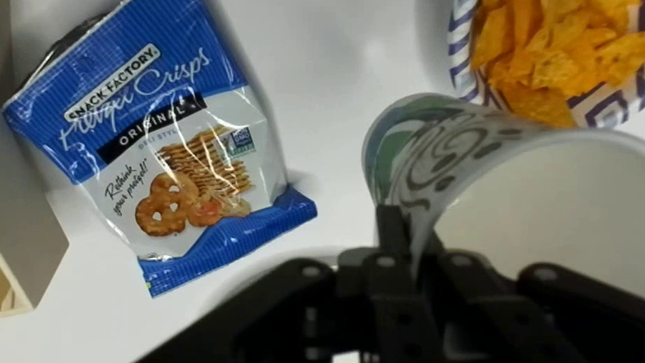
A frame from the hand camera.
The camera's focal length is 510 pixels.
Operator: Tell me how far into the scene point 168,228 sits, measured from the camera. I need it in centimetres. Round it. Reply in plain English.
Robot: From the lens, point 168,228 is about 35 cm away.
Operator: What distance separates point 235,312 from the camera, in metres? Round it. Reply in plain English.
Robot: From the lens, point 235,312 is about 0.10 m away.
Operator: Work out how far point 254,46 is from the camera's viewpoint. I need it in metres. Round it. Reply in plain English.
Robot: The camera sees point 254,46 at a depth of 0.32 m.
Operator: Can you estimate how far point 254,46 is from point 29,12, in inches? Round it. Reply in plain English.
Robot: In the real scene, point 29,12 and point 254,46 are separated by 5 in, point to point.
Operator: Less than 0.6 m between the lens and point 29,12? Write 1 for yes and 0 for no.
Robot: 1
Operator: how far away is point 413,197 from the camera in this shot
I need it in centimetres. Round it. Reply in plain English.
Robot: Looking through the camera, point 413,197 is about 16 cm away.
